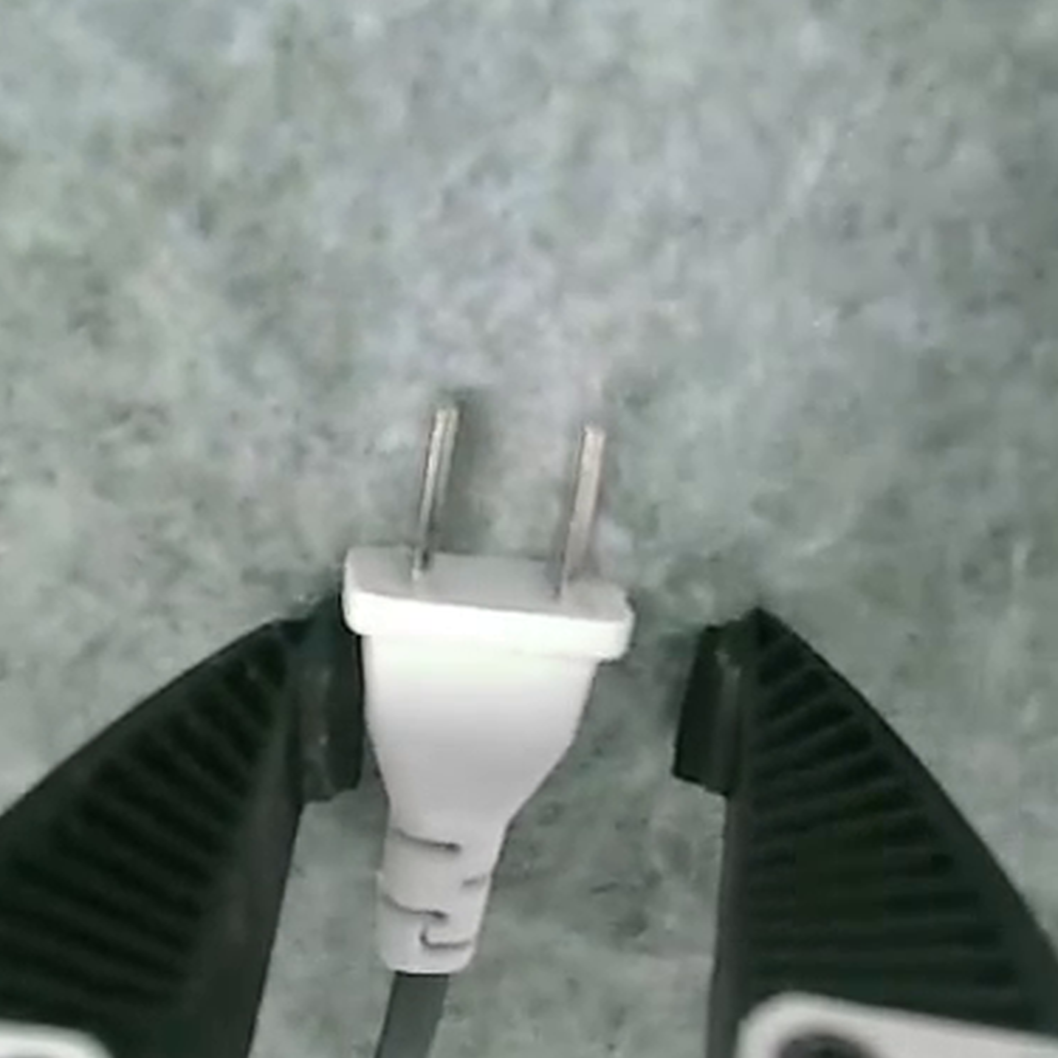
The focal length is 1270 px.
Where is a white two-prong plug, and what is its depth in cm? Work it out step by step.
Pixel: (483, 650)
Endpoints: (365, 697), (592, 673)
Size in pixels = √((592 - 365)² + (697 - 673)²) = 228 px
Actual size ≈ 2.0 cm
Depth = focal length × actual size / size in pixels = 1270 × 2.0 / 228 = 11.1 cm
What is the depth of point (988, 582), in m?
0.124
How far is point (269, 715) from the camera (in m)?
0.107
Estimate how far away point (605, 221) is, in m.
0.107
